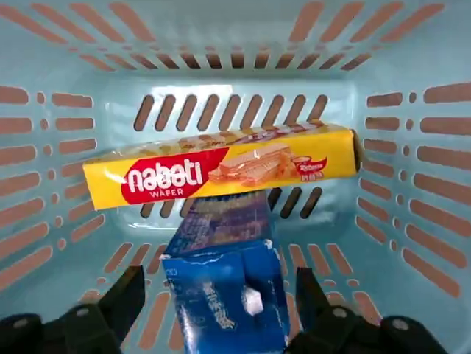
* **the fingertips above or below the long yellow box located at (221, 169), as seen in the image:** Below.
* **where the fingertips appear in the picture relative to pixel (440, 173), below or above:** Below.
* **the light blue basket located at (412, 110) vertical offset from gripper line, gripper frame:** Up: 9.4 cm.
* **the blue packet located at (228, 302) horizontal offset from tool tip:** Right: 0.5 cm.
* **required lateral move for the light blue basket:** Right.
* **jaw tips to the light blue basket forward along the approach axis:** 6.3 cm.
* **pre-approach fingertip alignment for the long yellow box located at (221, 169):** Left: 0.4 cm, up: 5.2 cm.
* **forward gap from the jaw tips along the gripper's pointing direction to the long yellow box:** 5.6 cm.
